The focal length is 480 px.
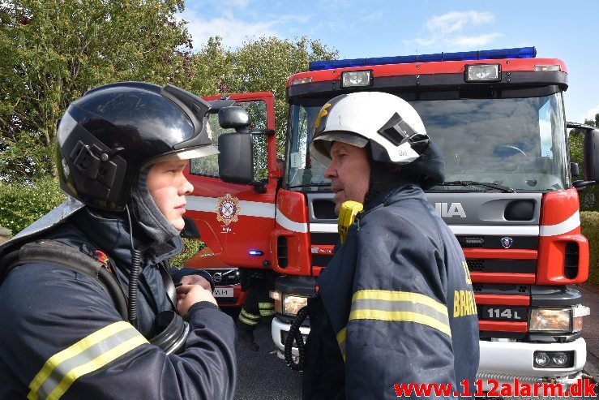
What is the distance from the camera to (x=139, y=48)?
10.5 metres

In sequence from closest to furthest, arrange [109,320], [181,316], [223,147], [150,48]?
[109,320] → [181,316] → [223,147] → [150,48]

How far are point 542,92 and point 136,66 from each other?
28.7ft

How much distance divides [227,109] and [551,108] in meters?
2.69

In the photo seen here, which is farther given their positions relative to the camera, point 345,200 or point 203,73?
point 203,73

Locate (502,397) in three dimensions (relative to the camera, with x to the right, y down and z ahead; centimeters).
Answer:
(184, 179, 437)

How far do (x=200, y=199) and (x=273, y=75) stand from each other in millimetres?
19683

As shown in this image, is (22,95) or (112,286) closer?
(112,286)

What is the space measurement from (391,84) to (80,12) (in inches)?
292

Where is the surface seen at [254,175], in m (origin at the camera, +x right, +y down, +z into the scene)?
(-0.42, -0.23, 4.49)

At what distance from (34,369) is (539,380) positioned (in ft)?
12.1

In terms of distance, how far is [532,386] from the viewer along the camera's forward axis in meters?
3.81

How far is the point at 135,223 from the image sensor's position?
1.52 meters

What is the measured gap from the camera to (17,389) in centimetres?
117

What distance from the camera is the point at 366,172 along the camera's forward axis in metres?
1.86

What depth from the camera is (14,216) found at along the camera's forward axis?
300 inches

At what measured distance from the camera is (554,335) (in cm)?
369

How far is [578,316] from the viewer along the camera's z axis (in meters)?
3.72

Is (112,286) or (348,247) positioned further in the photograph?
(348,247)

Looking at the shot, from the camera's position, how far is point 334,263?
162 cm

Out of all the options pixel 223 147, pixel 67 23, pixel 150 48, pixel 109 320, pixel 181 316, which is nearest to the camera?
pixel 109 320

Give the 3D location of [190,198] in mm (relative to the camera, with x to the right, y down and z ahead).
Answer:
(-1149, -17, 5113)

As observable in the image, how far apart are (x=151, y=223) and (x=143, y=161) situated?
20cm
